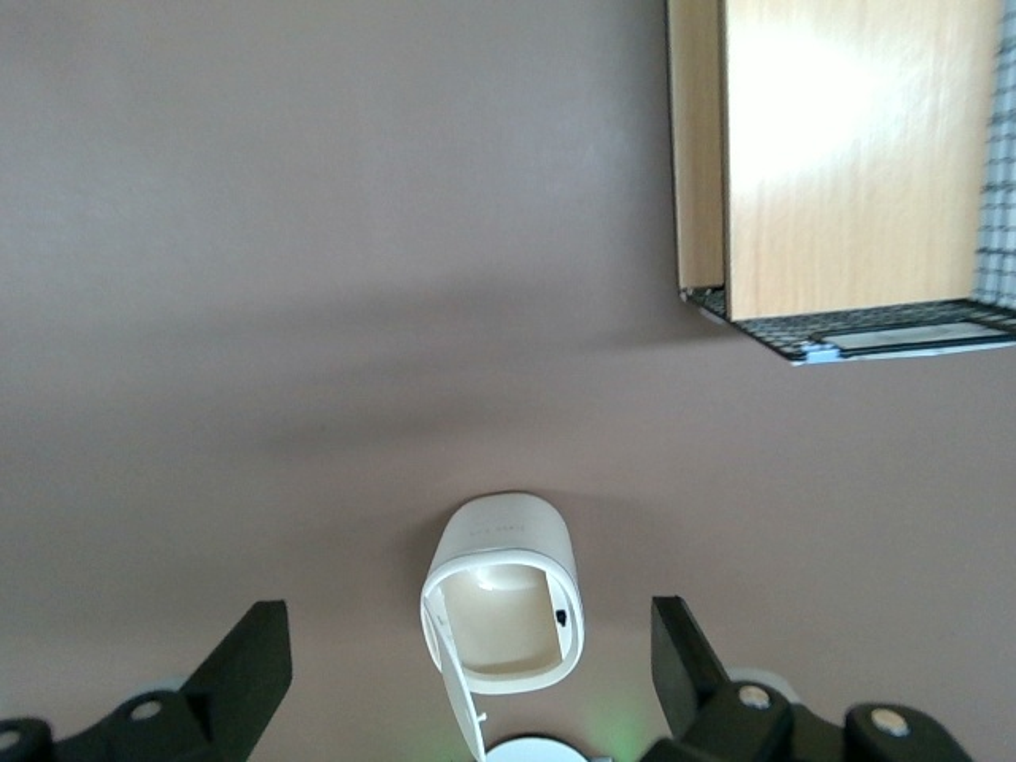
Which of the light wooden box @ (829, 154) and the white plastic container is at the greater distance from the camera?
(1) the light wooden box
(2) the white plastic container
2

